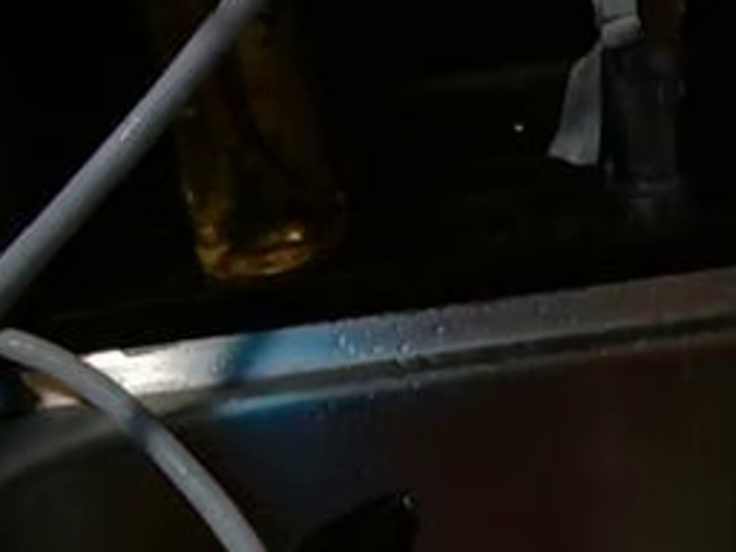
Query: distance camera the spot at [467, 444]
(Unit: centimetres)
Result: 42
Query: What's the distance to the spot at [524, 438] from the camera position in centimetres?
Result: 42
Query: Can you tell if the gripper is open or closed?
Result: No, the gripper's fingers aren't clearly visible, so its state can't be told.
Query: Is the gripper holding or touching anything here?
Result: Nothing that can be made out
Query: Find the depth of the amber bottle seen at [260, 179]. (Unit: centimetres)
Result: 46
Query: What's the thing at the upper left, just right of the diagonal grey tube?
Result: It looks like the lower part of an amber glass bottle.
